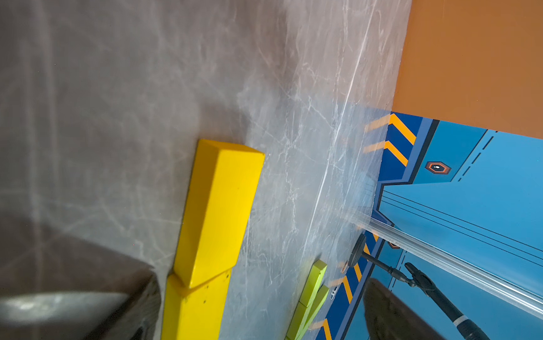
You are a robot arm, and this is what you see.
<question>How far is the surface at (363,42) from the surface at (277,289)? Give it in cm.</question>
<answer>About 24.1 centimeters apart.</answer>
<question>The surface at (221,103) to the surface at (150,56), how far? Give it in cm.</question>
<answer>Straight line: 3.1 centimeters.</answer>
<question>I'd like the distance from the camera to the surface at (221,103). Give it in cm.</question>
<answer>8.9 centimeters.</answer>
